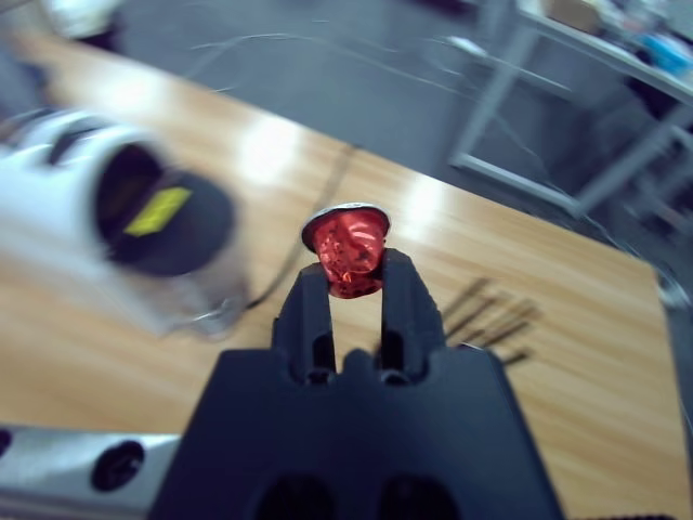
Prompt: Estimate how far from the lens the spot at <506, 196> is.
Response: 176.2 cm, roughly.

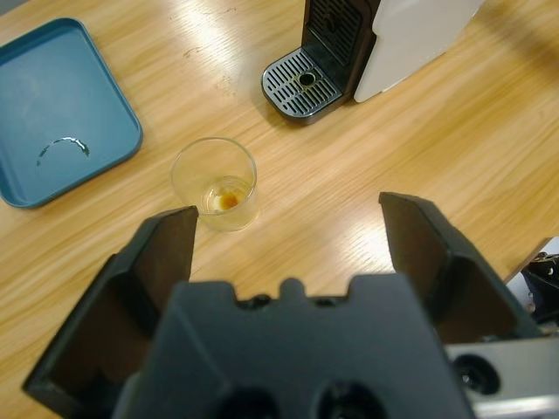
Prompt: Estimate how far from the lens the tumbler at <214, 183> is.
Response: 30.2 cm, roughly.

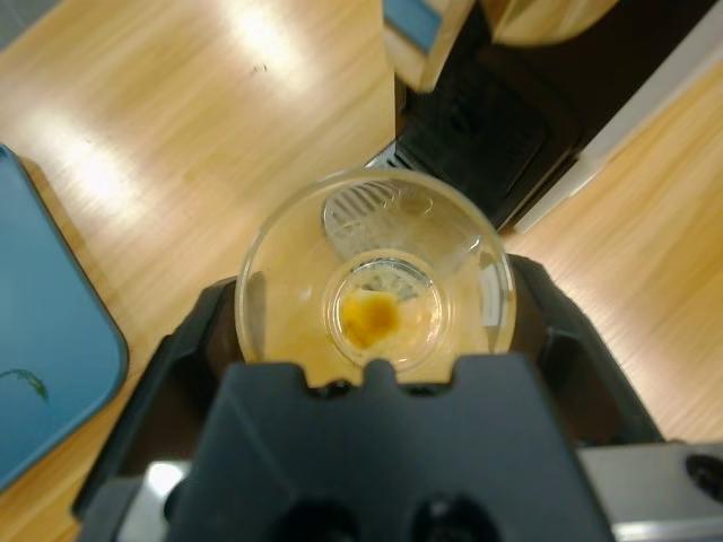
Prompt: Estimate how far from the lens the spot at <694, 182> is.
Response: 21.6 cm, roughly.

